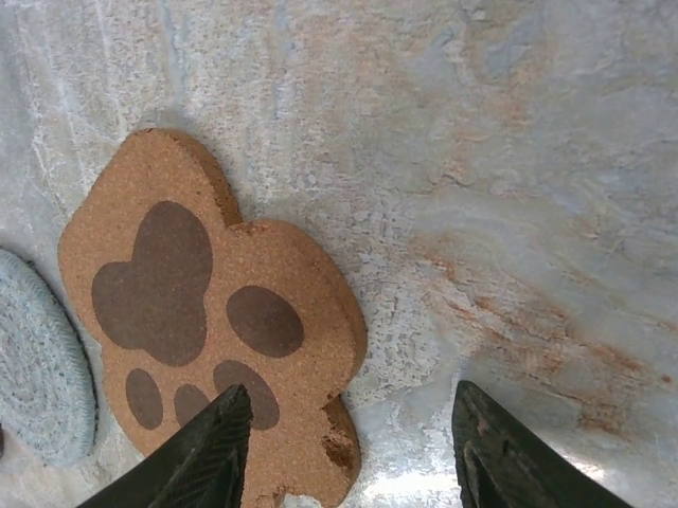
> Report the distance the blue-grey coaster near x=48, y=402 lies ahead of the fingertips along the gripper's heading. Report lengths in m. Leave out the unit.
0.065
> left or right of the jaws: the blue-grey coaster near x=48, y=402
left
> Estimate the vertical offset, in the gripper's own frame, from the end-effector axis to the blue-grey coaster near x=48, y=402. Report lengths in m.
down: 0.068
